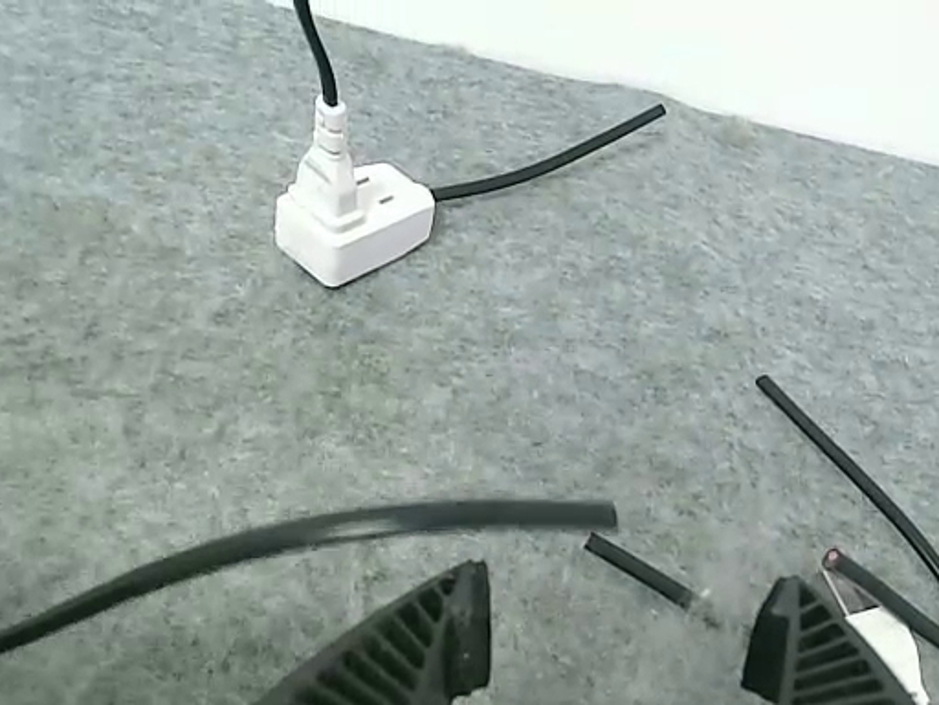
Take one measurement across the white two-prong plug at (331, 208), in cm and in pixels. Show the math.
Real span ≈ 4.1 cm
Edges: (288, 252), (377, 163)
Span in pixels = √((377 - 288)² + (252 - 163)²) = 126 px
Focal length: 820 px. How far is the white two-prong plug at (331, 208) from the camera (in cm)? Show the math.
Distance = focal length · real span / span in pixels = 820 · 4.1 / 126 = 26.7 cm
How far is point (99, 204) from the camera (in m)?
0.26
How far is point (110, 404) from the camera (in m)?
0.22
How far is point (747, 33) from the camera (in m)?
0.39
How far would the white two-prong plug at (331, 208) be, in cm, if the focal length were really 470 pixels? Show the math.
Distance = focal length · real span / span in pixels = 470 · 4.1 / 126 = 15.3 cm
